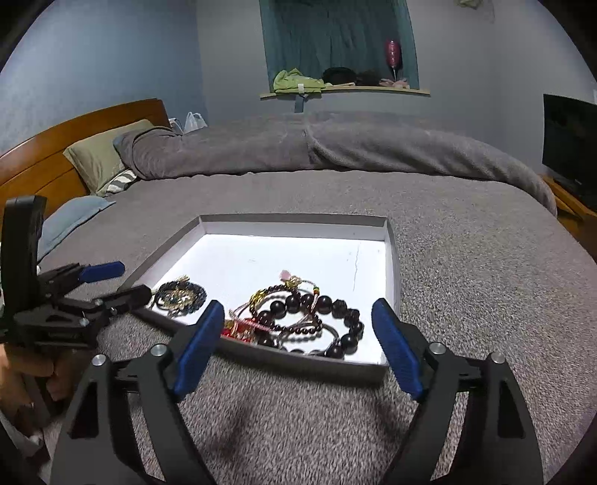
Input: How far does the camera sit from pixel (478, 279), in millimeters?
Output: 196 mm
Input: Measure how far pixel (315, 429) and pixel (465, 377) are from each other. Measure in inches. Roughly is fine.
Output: 4 in
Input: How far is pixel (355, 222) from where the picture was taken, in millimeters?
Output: 282 mm
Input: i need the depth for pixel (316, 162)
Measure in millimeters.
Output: 610 mm
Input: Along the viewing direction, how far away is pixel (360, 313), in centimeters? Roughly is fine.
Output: 20 cm
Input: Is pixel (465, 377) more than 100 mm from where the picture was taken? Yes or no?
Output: no
